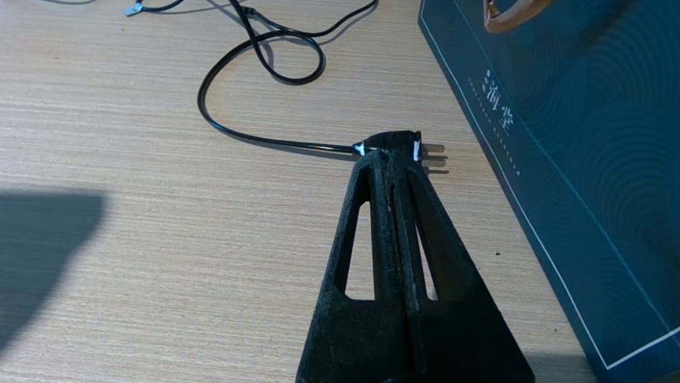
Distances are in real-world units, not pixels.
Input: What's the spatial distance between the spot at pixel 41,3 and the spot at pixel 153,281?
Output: I get 342mm.
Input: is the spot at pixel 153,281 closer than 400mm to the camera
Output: Yes.
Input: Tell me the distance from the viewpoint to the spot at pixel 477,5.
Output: 269mm or so.
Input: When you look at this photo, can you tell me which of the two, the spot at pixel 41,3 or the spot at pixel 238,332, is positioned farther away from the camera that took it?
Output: The spot at pixel 41,3 is further.
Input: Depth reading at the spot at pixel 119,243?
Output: Maybe 253mm.
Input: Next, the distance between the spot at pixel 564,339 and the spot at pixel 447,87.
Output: Roughly 196mm in a straight line.
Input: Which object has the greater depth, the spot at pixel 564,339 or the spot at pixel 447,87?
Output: The spot at pixel 447,87 is the farther one.
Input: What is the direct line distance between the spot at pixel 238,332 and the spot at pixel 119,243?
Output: 91mm
